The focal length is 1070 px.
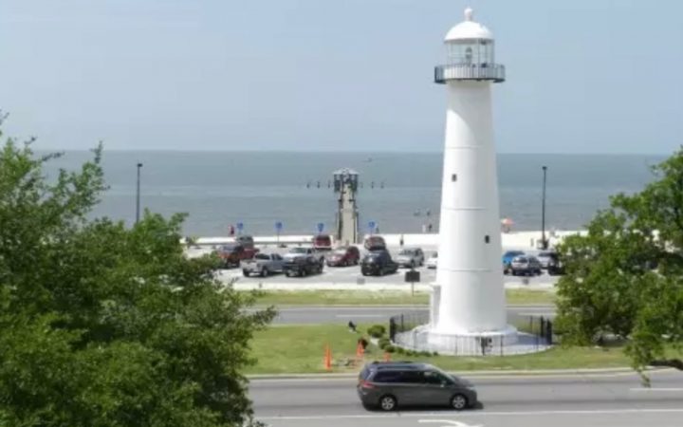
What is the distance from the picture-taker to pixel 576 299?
31.8 m

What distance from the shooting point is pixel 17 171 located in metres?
15.5

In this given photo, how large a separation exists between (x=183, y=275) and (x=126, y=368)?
20.9ft

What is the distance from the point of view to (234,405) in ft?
60.5

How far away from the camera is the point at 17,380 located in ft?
39.4

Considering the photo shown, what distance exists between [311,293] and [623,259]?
1228 inches

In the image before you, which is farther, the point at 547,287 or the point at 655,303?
the point at 547,287

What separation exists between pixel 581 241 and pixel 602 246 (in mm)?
598

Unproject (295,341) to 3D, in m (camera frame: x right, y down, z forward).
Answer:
(-1.62, 4.48, 37.62)

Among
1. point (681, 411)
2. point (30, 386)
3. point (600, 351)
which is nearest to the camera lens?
point (30, 386)

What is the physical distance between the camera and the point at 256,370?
3253 cm

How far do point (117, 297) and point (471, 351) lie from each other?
2178 cm

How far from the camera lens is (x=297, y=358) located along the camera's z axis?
1373 inches

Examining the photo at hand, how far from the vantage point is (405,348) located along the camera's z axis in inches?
1438

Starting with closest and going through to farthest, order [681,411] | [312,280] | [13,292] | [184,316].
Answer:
[13,292]
[184,316]
[681,411]
[312,280]

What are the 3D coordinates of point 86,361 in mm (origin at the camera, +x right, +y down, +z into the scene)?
(-3153, 1826, 13266)

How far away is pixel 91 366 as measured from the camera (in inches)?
519

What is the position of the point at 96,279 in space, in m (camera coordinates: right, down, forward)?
(-3.64, 0.98, 15.91)

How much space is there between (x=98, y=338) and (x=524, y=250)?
6226cm

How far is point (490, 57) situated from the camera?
37.4 meters

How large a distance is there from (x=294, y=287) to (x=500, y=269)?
19.3 metres

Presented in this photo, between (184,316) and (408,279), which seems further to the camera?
(408,279)

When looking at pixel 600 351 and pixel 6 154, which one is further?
pixel 600 351
